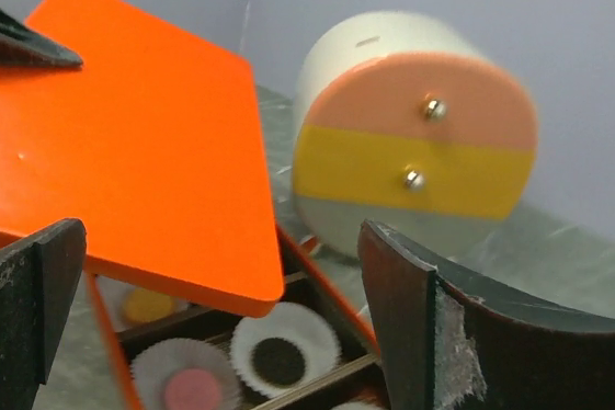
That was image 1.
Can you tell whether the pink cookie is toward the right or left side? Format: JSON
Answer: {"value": "left"}
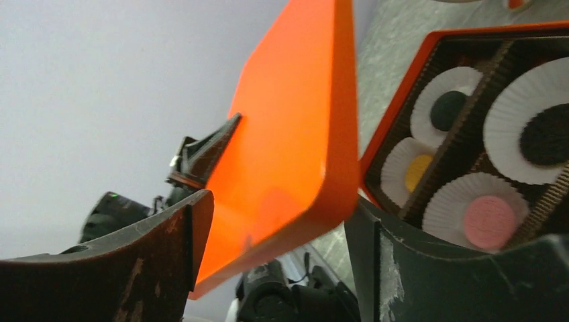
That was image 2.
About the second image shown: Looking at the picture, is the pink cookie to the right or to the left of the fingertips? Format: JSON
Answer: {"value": "right"}
